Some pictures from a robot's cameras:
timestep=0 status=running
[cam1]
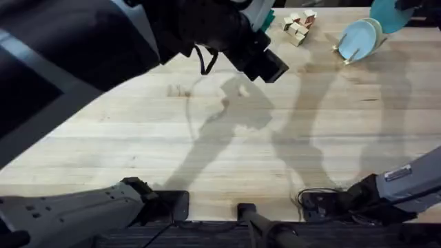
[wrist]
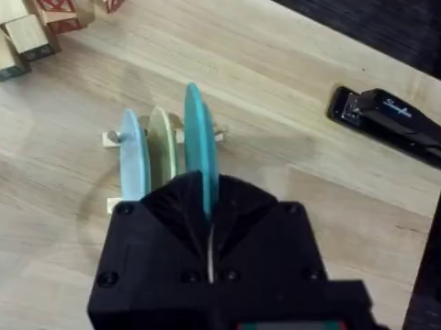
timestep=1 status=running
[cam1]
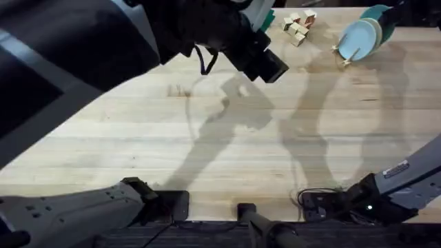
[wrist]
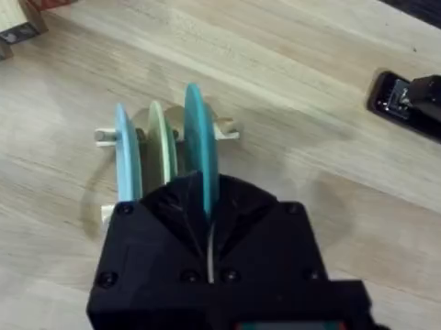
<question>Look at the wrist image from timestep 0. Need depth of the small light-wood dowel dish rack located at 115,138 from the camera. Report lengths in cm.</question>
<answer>31.2</answer>
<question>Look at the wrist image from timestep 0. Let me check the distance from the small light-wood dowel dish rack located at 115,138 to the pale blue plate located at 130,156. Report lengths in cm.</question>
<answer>2.4</answer>
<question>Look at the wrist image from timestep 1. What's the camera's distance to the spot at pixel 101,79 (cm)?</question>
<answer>29.7</answer>
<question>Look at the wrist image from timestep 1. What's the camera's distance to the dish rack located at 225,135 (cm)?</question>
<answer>30.2</answer>
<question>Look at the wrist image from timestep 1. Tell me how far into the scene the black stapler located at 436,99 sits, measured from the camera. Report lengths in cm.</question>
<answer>28.9</answer>
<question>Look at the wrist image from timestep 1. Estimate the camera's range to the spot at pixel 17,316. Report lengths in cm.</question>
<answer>29.6</answer>
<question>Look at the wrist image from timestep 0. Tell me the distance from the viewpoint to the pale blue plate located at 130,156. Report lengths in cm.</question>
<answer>30.6</answer>
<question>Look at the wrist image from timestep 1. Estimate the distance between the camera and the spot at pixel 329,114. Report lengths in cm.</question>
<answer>33.8</answer>
